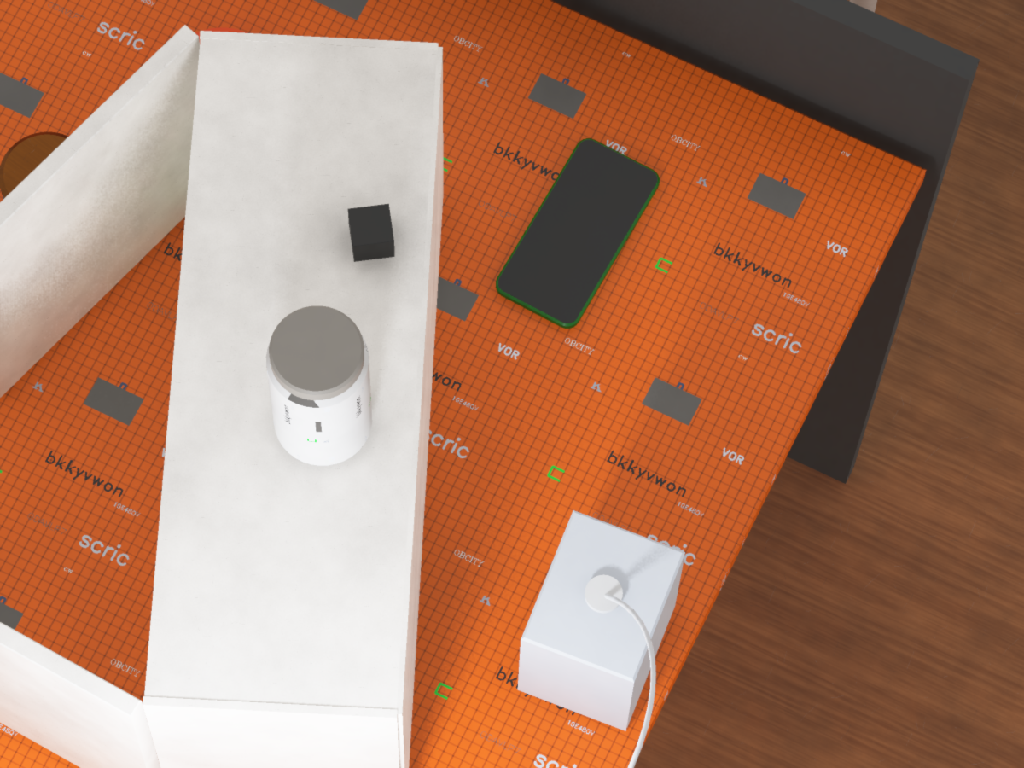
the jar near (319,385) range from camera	257 cm.
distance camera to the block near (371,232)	274 cm.
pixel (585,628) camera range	281 cm.
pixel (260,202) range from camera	278 cm.
